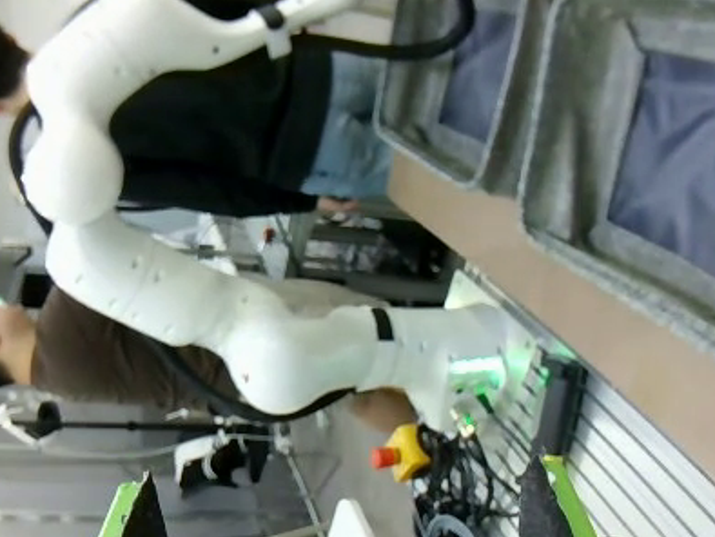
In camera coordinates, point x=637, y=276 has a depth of 50 centimetres.
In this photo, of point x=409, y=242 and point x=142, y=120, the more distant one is point x=409, y=242.
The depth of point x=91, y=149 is 68 centimetres.
